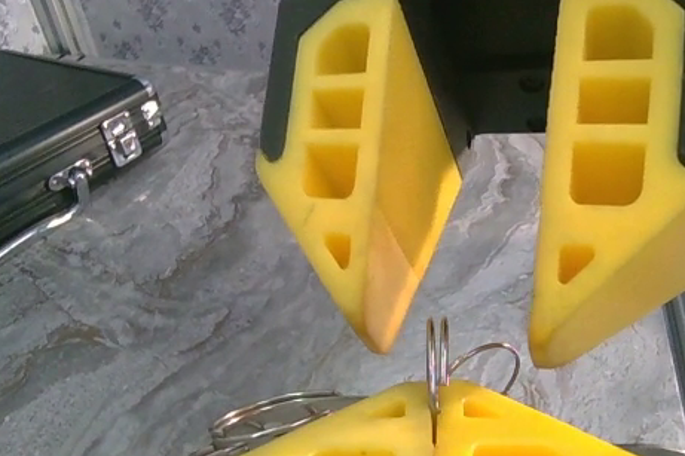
Left/right offset of the black case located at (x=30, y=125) with respect to the end effector?
Answer: Probably 29 centimeters to the left.
How far is the black case in front of your fingers, counting only the direction they point?
Answer: The black case: 33 centimeters.
